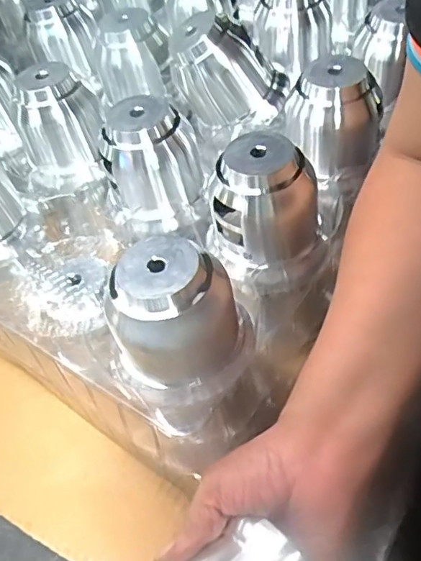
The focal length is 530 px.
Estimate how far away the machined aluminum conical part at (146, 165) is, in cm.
40.5
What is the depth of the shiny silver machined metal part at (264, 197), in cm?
36.3
